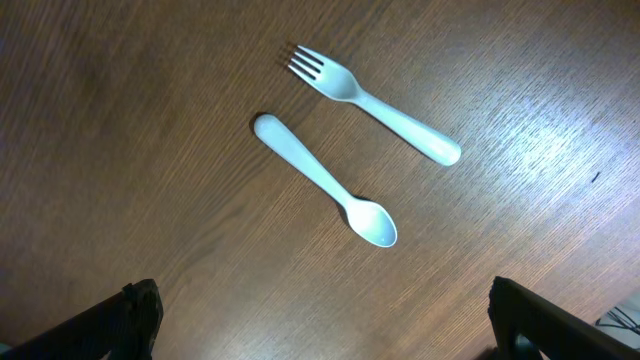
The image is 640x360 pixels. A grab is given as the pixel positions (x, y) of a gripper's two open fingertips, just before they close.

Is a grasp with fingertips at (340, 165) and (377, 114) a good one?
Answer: No

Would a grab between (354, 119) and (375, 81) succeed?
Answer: Yes

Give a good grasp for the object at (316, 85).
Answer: [[367, 129], [392, 89]]

